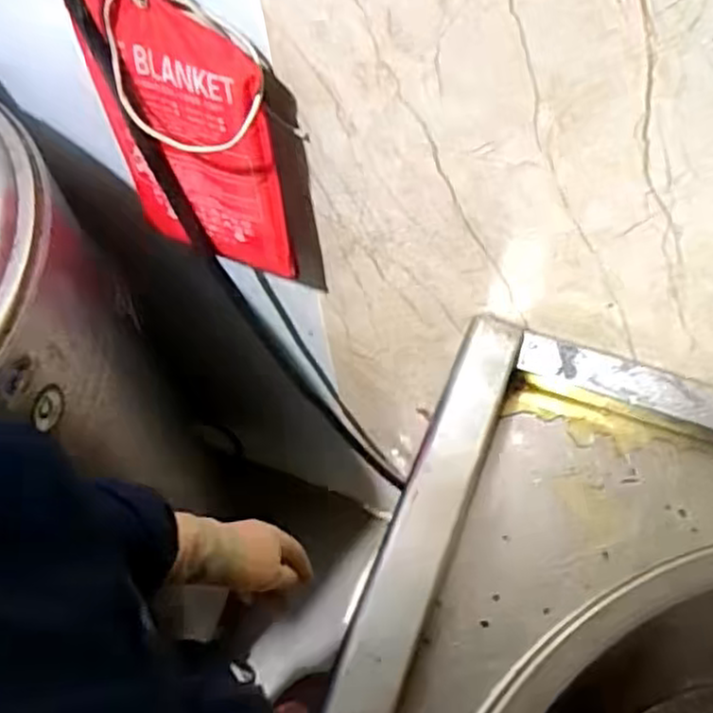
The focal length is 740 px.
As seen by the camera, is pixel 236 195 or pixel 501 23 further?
pixel 236 195

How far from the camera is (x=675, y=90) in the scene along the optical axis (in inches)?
18.34

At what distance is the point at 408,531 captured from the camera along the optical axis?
66.5cm

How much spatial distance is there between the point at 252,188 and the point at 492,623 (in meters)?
0.46

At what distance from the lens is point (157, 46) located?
62.7cm

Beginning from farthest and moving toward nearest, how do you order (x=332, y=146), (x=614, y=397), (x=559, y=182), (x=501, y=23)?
(x=614, y=397), (x=332, y=146), (x=559, y=182), (x=501, y=23)

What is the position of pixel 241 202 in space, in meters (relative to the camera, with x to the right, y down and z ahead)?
(-0.111, -0.152, 0.730)

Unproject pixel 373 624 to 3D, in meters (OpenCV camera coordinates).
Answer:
(0.016, 0.220, 0.628)

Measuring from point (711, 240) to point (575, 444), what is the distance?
10.15 inches

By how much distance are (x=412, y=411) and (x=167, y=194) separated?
462 mm

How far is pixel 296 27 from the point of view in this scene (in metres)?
0.57

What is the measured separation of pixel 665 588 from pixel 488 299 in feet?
1.03

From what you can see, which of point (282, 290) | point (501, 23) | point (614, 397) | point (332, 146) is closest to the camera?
point (501, 23)

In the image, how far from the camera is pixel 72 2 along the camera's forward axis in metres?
0.62

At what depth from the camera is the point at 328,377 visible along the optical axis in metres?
1.06

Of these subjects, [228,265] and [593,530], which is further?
[228,265]

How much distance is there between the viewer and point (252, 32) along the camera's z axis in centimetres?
62.7

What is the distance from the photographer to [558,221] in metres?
0.61

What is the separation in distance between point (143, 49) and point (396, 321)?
1.262 feet

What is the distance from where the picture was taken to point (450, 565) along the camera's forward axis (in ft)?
2.27

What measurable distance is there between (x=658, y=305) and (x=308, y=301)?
0.43m

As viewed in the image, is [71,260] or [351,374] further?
[351,374]

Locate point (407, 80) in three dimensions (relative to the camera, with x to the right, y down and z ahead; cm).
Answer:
(4.0, -21.7, 56.5)
